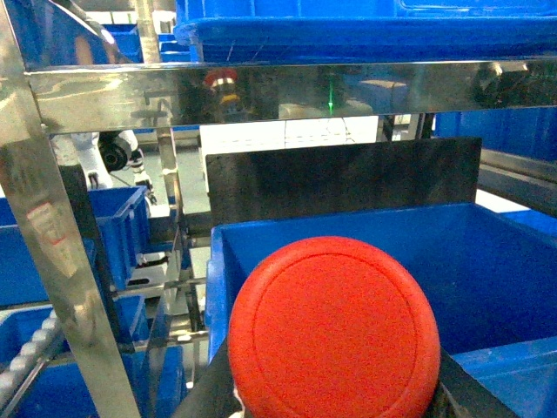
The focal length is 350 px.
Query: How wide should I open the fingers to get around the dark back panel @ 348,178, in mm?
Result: Around 109 millimetres, I'd say.
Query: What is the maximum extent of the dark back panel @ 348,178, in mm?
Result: It's 468 millimetres long.
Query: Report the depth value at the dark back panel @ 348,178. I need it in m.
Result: Roughly 0.579 metres from the viewpoint.
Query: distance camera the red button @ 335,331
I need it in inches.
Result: I'd estimate 2.5 inches.
